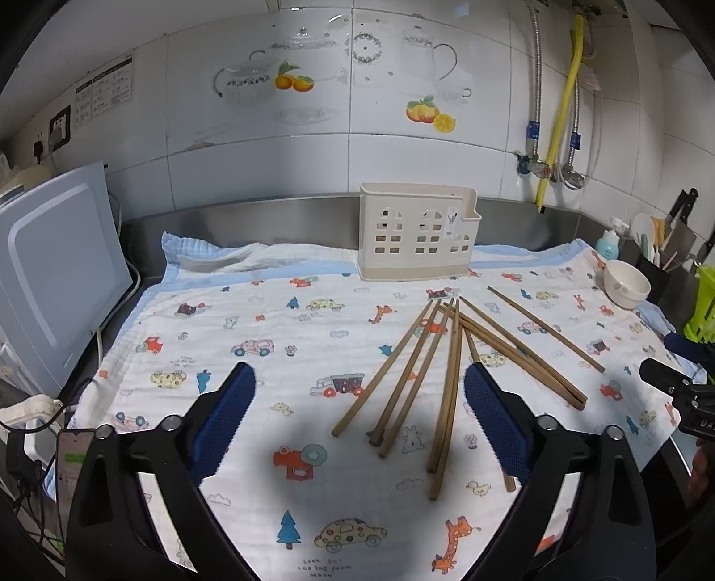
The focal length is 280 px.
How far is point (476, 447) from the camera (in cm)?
20.0
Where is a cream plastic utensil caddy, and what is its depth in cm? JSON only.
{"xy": [418, 230], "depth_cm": 38.9}
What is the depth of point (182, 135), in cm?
34.5
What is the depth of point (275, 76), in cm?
33.2
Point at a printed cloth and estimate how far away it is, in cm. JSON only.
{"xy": [309, 503], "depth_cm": 15.8}
